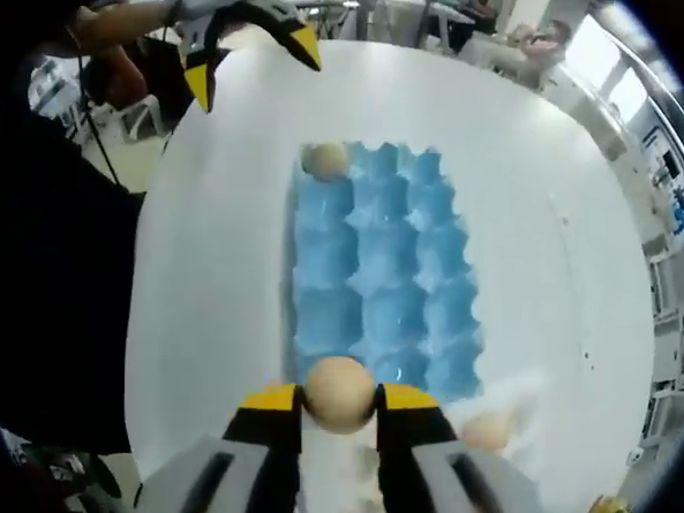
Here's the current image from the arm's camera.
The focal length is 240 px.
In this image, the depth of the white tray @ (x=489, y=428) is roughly 12.5 cm.
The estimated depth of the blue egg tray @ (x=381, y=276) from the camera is 17.7 cm.
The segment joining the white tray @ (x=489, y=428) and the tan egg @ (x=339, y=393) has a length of 13.8 cm.
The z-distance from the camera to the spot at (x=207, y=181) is 24.0 cm.
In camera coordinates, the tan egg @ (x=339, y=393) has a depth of 9.5 cm.
